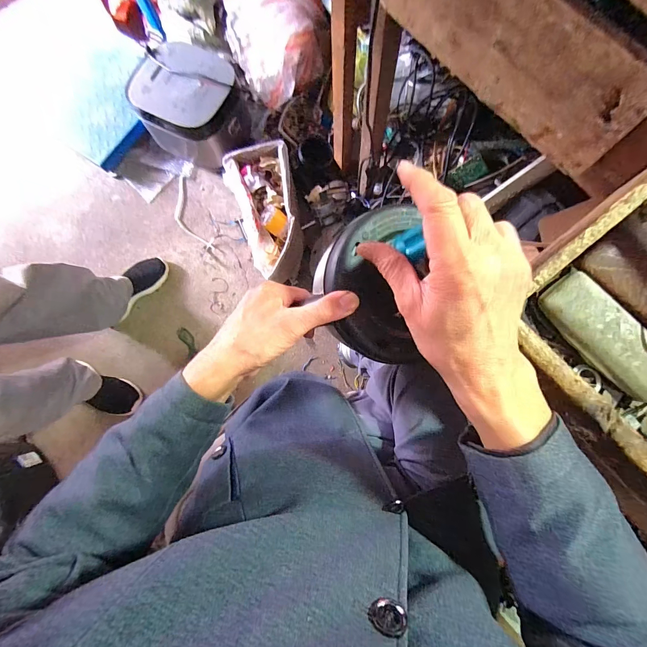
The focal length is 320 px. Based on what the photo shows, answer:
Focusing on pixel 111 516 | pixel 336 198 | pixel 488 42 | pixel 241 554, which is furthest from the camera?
pixel 336 198

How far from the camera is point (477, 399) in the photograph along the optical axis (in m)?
0.228

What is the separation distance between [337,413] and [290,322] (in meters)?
0.239

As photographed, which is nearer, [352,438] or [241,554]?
[241,554]

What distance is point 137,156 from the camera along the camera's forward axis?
1214 mm

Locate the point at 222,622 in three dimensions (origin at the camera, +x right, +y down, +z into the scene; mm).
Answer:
(-54, 159, 172)

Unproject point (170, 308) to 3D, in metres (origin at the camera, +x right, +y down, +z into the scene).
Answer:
(-0.507, -0.050, 1.074)

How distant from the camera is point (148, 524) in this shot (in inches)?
10.84

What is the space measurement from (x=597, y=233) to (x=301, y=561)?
0.365 meters

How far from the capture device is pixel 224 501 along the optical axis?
33.2cm

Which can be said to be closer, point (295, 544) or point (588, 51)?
point (295, 544)

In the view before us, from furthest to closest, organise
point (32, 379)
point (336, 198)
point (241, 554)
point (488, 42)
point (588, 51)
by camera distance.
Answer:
point (336, 198) → point (32, 379) → point (488, 42) → point (588, 51) → point (241, 554)

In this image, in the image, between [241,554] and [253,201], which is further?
[253,201]

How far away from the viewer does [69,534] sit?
0.247 metres

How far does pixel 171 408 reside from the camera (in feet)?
0.865

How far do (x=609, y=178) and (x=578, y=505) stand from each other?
40.1 centimetres

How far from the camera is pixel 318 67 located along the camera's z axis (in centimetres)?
99.8

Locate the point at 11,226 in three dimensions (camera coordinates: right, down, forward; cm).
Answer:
(-112.3, -34.8, 116.2)

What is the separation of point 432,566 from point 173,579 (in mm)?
210

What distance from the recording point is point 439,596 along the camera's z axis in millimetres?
219

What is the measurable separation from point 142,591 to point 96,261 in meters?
1.209

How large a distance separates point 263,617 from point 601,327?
0.388 m

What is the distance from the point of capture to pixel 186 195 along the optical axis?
113.4 cm
